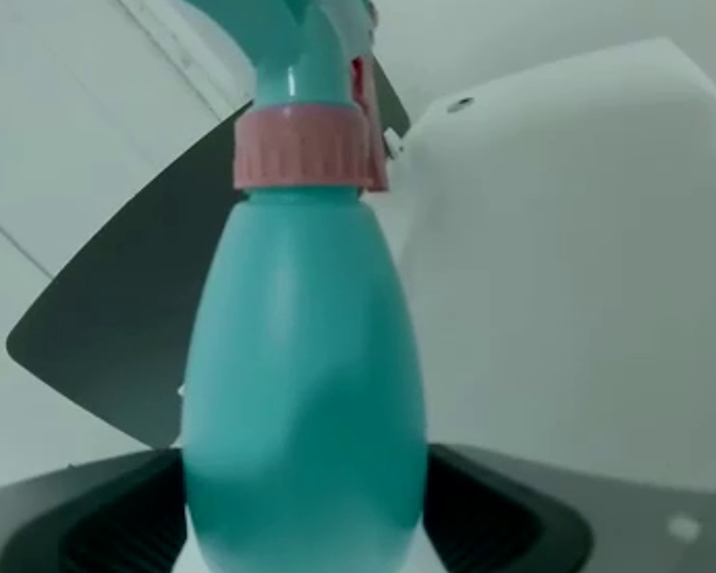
What's the z-distance of the point at (443, 21) from the camera (mm)? Digits only.
Answer:
567
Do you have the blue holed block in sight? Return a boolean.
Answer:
False
depth check: the teal spray bottle located at (301, 387) vs the point at (189, 102), which is farther
Answer:
point at (189, 102)
Find a pink collar. Give the pixel, then the depth in mm.
Answer:
(301, 146), 52 mm
So how far away from us is the point at (200, 65) in this picture (mm)? Digits only.
Answer:
518
